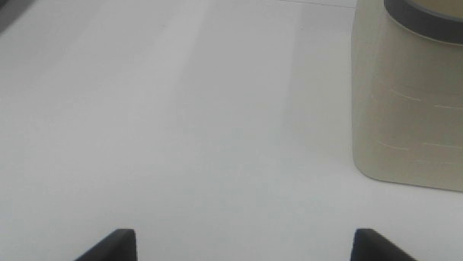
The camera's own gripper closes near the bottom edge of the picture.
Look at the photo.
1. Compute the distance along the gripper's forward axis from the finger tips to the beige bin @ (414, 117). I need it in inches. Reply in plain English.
The approach-axis offset between the TCP and the beige bin @ (414, 117) is 8.9 inches.
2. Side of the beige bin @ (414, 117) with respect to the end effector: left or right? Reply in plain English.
Compared with the jaws, the beige bin @ (414, 117) is off to the right.
